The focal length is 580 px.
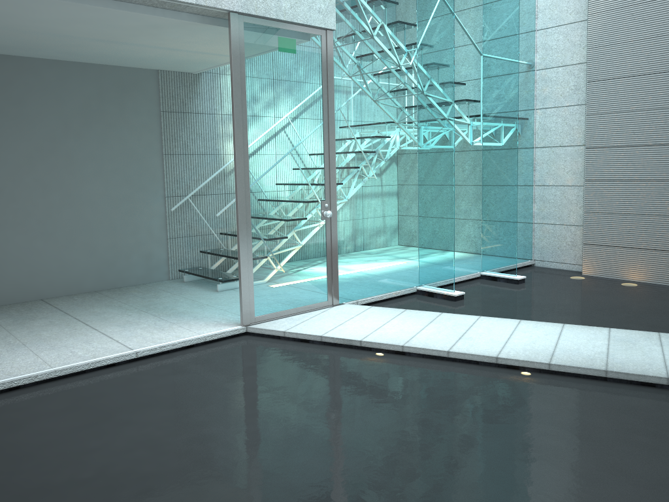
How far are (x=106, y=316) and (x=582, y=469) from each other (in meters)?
3.38

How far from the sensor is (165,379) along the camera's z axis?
3.10 m

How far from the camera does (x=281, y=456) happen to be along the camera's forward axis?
2.23m

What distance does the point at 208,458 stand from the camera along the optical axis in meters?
2.23

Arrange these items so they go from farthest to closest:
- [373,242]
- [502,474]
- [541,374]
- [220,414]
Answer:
[373,242] → [541,374] → [220,414] → [502,474]

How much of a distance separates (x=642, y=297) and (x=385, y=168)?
2.34 meters

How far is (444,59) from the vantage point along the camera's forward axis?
4654 mm

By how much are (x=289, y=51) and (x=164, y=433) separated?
8.66ft

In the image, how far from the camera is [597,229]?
557 centimetres

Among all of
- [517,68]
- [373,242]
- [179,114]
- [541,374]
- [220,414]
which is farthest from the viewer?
[179,114]

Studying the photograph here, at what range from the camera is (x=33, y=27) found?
379cm

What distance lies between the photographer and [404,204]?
4.88 meters

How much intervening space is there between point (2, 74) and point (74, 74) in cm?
56

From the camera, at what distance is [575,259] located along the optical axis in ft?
19.5

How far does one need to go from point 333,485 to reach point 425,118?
3.46 metres

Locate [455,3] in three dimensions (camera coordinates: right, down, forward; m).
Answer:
(1.08, -2.02, 5.15)

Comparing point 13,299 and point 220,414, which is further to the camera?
point 13,299

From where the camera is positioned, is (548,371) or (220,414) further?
(548,371)

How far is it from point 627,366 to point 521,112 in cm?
359

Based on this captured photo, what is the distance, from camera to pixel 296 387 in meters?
2.93

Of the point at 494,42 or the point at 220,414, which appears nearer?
the point at 220,414

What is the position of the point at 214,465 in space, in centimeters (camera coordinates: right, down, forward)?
(-45, 88, 218)

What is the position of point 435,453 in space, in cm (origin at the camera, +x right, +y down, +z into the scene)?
(39, 86, 223)
